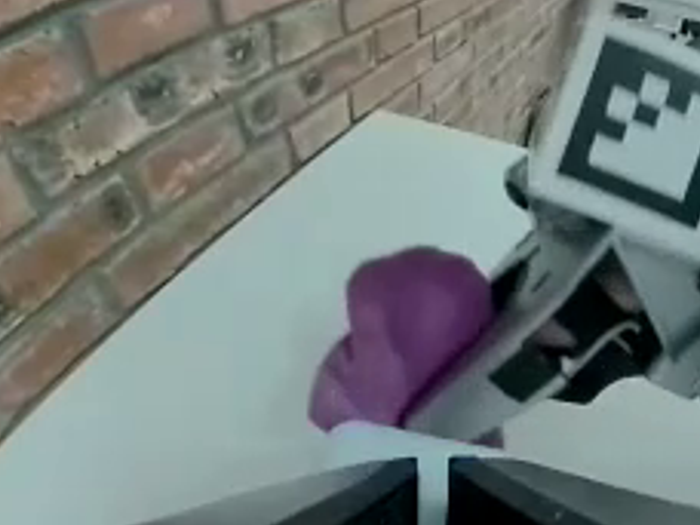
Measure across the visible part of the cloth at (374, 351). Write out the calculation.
Real size: about 10.6 cm
Opposite edges: (311, 419), (462, 258)
Size in the image = sqrt((462 - 311)^2 + (419 - 258)^2) = 221 px
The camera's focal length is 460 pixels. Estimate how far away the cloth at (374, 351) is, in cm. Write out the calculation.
Distance from the camera = focal length * real size / size in the image = 460 * 10.6 / 221 = 22.1 cm
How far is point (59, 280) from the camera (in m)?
0.29
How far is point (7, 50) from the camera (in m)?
0.21
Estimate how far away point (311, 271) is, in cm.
41.6
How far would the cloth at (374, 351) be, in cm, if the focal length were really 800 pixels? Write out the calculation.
Distance from the camera = focal length * real size / size in the image = 800 * 10.6 / 221 = 38.4 cm
